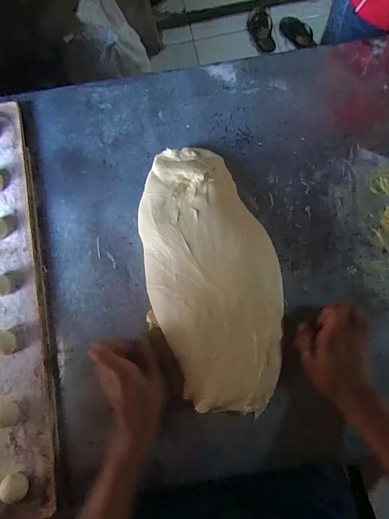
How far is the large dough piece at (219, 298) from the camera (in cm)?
45.2
